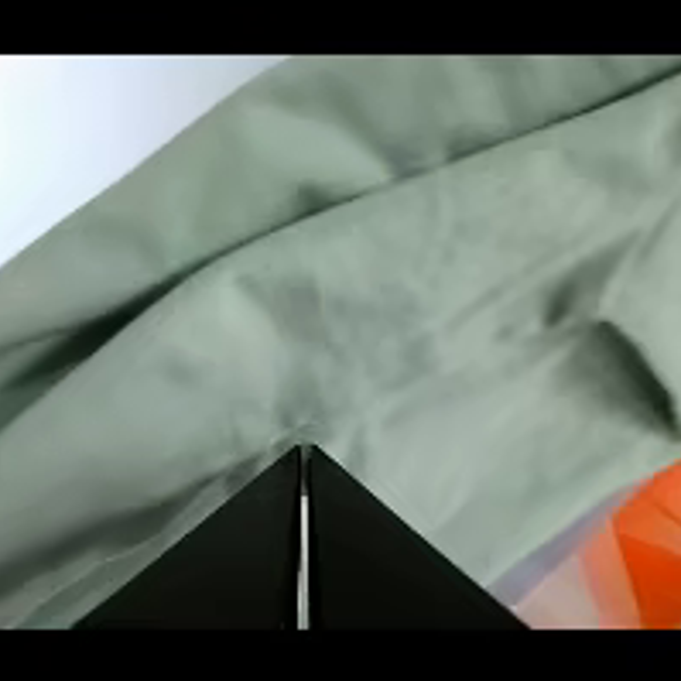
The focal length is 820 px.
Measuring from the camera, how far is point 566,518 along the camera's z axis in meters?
0.297

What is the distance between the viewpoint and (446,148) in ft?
0.795

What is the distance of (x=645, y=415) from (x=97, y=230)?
0.700ft

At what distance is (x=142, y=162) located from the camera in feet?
0.640

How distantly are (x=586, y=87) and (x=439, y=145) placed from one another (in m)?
0.060

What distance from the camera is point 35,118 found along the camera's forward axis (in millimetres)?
180

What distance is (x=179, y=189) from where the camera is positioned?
0.201 m

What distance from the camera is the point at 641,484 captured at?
0.317 metres

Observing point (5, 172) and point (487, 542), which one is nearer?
point (5, 172)

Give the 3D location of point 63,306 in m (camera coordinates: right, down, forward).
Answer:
(-0.065, -0.008, 0.190)

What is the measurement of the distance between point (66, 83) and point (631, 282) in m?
0.198

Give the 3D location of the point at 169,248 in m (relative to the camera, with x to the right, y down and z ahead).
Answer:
(-0.042, -0.023, 0.201)

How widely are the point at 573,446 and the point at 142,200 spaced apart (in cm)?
17.7

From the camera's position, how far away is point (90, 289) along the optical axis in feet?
0.629

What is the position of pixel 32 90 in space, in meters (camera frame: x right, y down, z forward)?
(-0.067, -0.055, 0.178)

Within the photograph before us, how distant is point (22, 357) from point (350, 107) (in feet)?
0.352

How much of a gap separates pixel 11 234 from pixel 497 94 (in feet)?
0.478

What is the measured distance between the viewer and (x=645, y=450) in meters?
0.312

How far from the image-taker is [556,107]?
0.856 feet

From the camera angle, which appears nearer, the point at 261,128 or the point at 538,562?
the point at 261,128
